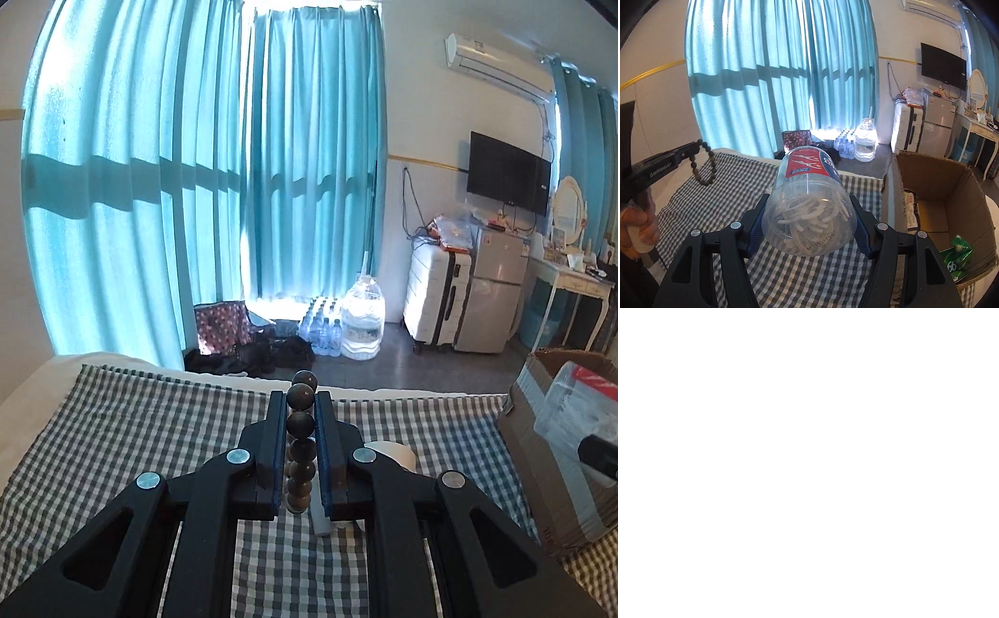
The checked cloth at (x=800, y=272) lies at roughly 0.226 meters from the camera.
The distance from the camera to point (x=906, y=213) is 0.154 meters.
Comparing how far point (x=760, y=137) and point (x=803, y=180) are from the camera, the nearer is point (x=803, y=180).
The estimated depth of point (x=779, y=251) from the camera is 0.269 meters.
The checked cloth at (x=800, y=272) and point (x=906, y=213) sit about 0.223 meters from each other.
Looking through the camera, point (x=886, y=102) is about 1.531 meters away.
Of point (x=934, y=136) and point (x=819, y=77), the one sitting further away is point (x=819, y=77).
